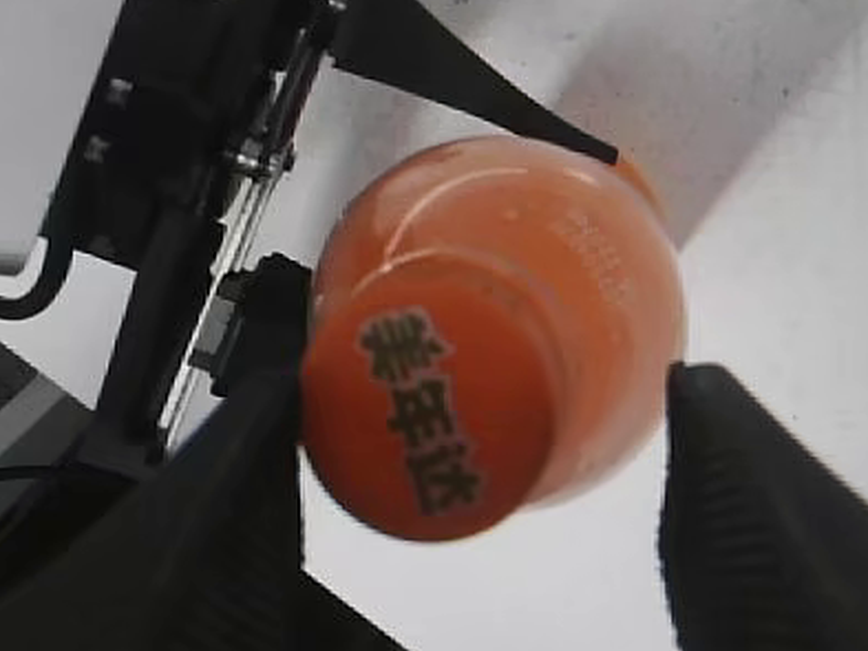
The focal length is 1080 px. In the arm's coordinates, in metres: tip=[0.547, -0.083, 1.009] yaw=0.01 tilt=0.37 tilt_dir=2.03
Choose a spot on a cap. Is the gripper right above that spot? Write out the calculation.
Cap: at (427, 411)
Going straight down, the gripper lands at: (487, 455)
Offset right in the image: about -0.006 m
Offset up in the image: about 0.005 m
Image right, in the arm's axes = (cos(yaw), sin(yaw)) = (cos(0.01), sin(0.01)) = (1.000, 0.010)
Image up, in the arm's axes = (-sin(yaw), cos(yaw)) = (-0.010, 1.000)
Move = offset right * image right + offset up * image up = -0.006 * (1.000, 0.010) + 0.005 * (-0.010, 1.000) = (-0.006, 0.005) m
Goal = tip + move = (0.547, -0.083) + (-0.006, 0.005) = (0.541, -0.078) m
Distance to move = sqrt((-0.006)^2 + 0.005^2) = 0.008 m
Lined up (within 0.02 m)? 0.008 < 0.02, so yes
